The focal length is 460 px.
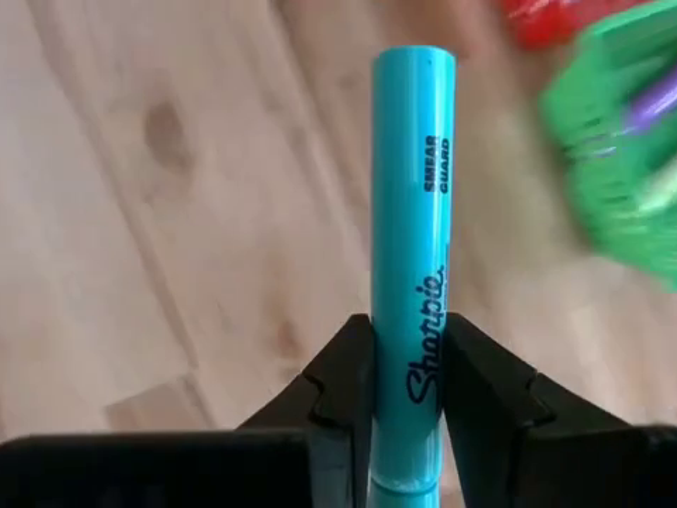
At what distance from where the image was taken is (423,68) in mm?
81

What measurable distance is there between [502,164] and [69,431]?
0.778 ft

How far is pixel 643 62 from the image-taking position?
22.8 cm

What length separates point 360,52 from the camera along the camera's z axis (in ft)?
0.721

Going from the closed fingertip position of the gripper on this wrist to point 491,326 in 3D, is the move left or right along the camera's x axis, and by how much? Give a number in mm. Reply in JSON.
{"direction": "right", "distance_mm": 62}

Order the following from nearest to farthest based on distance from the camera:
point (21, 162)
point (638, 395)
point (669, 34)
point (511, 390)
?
1. point (511, 390)
2. point (21, 162)
3. point (669, 34)
4. point (638, 395)

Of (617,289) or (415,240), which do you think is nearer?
(415,240)

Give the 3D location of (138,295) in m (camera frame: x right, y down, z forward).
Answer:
(-0.088, 0.018, 0.206)

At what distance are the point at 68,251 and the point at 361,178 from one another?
13.4cm

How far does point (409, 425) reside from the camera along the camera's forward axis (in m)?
0.086

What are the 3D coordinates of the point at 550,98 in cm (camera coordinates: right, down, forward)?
(9.6, -7.1, 20.1)

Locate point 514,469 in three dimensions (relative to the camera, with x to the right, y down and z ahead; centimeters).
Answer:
(2.4, 2.9, 6.0)

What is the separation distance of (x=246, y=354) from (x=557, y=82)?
185 millimetres

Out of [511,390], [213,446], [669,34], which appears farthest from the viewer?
[669,34]

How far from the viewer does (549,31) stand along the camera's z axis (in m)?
0.211

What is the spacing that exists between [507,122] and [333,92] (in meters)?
0.091

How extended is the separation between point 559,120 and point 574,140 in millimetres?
11

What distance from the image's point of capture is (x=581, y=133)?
189mm

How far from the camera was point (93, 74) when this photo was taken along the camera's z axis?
0.203m

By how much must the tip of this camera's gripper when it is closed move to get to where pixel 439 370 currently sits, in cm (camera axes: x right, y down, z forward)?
(0.3, 0.4, -2.0)

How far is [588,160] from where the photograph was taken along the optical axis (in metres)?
0.195

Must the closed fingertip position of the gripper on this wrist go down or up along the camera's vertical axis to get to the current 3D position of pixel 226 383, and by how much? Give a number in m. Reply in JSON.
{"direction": "down", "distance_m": 0.041}

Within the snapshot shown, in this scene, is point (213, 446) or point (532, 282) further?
point (532, 282)

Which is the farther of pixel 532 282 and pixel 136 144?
pixel 532 282

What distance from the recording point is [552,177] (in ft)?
0.770

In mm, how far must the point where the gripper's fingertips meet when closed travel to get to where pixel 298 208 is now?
120

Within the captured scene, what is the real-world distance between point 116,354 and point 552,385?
190 millimetres
